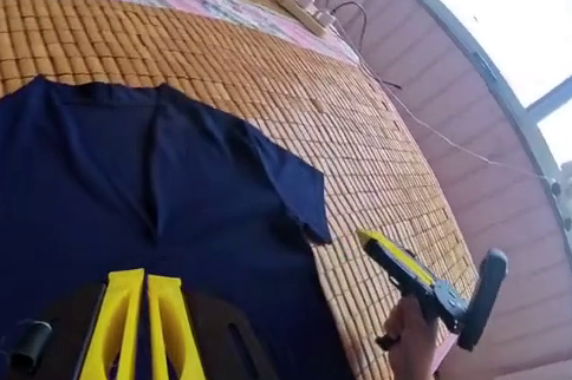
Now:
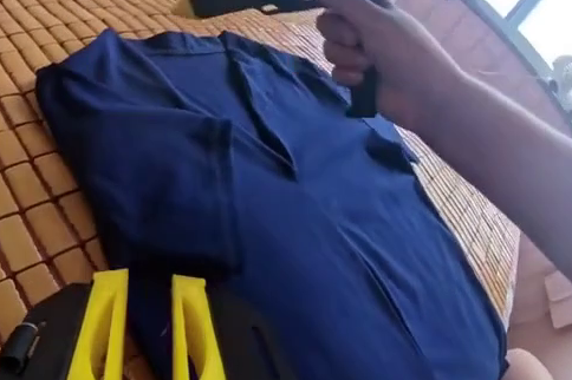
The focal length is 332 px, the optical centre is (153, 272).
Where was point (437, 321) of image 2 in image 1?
out of view
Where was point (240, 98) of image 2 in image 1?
[143, 155]
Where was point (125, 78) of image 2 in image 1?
[35, 126]
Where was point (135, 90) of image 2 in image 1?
[38, 139]
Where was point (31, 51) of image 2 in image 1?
out of view
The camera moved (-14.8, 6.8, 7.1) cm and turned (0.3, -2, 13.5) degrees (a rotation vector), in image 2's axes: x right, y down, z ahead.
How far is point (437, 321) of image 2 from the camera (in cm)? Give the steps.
Same point in image 1: out of view, so can't triangulate
Depth: about 31.7 cm
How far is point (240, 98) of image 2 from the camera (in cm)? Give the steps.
Same point in image 1: (143, 155)
Lens distortion: too large to triangulate
Depth: about 38.0 cm
